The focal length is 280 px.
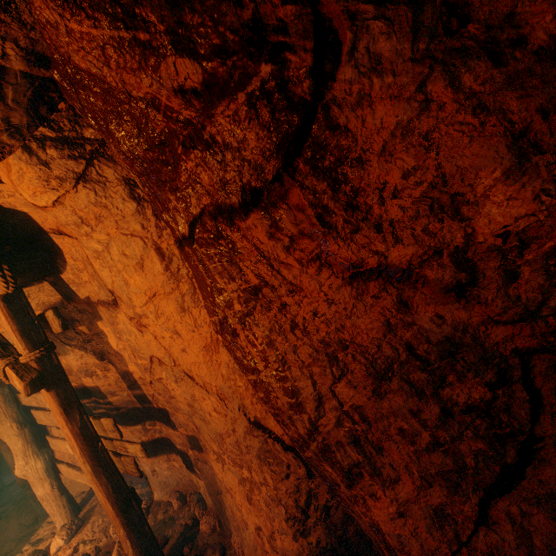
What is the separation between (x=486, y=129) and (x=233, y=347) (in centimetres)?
172

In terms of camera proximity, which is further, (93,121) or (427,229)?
(93,121)

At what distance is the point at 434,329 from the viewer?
4.25ft

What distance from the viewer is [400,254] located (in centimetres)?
122

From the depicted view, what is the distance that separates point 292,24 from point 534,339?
5.21ft

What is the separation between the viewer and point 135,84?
1269mm

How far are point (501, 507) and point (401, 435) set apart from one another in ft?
1.74

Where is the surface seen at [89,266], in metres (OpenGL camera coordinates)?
(-1.78, 0.11, -2.63)

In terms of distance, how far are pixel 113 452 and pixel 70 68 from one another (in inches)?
147

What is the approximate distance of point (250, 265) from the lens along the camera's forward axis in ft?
5.14

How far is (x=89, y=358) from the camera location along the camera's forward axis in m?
3.58

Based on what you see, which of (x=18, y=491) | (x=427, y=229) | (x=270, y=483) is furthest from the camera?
(x=18, y=491)

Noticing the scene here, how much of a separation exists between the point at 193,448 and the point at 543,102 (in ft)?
13.3

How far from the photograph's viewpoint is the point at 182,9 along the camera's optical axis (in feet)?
3.59

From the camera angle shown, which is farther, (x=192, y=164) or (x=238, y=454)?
(x=238, y=454)

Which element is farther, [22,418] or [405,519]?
[22,418]

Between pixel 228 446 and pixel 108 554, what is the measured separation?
3.23 meters

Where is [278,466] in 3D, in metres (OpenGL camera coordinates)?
(0.00, -1.40, -2.07)

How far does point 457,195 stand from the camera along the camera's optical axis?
1.04m

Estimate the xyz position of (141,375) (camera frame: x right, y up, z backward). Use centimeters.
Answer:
(-160, -114, -326)

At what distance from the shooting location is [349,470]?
1.62 metres

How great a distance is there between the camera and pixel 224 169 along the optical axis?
1.38 meters

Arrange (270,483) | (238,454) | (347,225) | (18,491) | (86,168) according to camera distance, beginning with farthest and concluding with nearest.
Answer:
(18,491), (238,454), (270,483), (86,168), (347,225)
